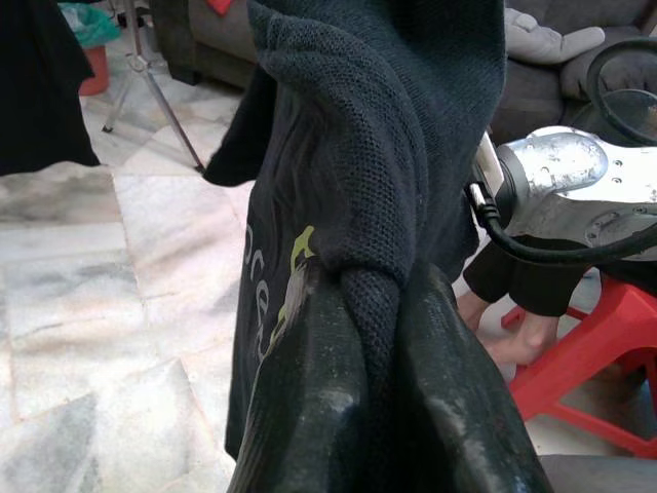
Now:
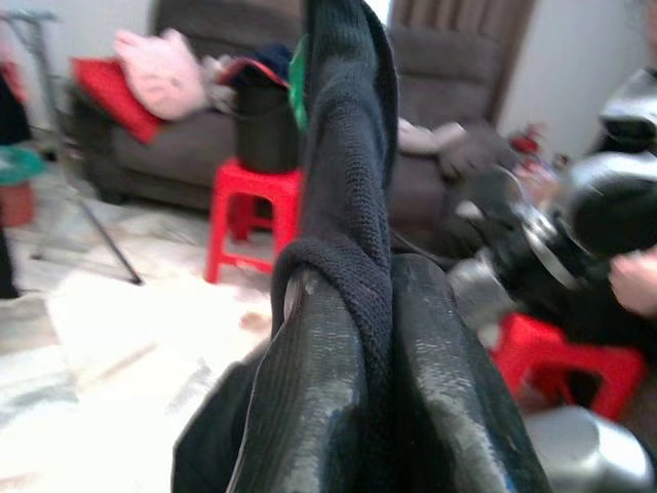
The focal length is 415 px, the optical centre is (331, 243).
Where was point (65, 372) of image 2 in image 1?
[125, 251]
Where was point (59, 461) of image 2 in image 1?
[114, 336]
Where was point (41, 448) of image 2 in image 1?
[100, 320]
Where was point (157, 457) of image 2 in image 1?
[203, 351]
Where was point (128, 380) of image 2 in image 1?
[183, 270]
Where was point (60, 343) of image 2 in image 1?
[122, 222]
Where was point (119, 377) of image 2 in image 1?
[175, 265]
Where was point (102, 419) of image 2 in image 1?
[155, 304]
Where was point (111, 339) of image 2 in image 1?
[170, 226]
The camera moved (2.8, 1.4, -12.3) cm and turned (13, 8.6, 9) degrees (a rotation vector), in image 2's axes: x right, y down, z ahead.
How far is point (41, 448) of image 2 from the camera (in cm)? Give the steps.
Same point in image 1: (100, 320)
Lens distortion: small
Corrected for the turn = (100, 320) rotated by (-13, -8.6, -9) degrees = (11, 487)
Shift in y = 487 - 448 = 39 px
Pixels from centre = 487 - 243 = 244 px
Depth = (focal length × move down - pixels from centre × move ahead) / shift = (415 × 1.4 - 244 × (-12.3)) / 39 = (581 - (-3001.2)) / 39 = 3582.2 / 39 = 91.9 cm
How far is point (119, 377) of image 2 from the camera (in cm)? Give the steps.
Same point in image 1: (175, 265)
Lens distortion: small
Corrected for the turn = (175, 265) rotated by (-13, -8.6, -9) degrees = (103, 400)
Shift in y = 400 - 377 = 23 px
Pixels from centre = 400 - 243 = 157 px
Depth = (focal length × move down - pixels from centre × move ahead) / shift = (415 × 1.4 - 157 × (-12.3)) / 23 = (581 - (-1931.1)) / 23 = 2512.1 / 23 = 109.2 cm
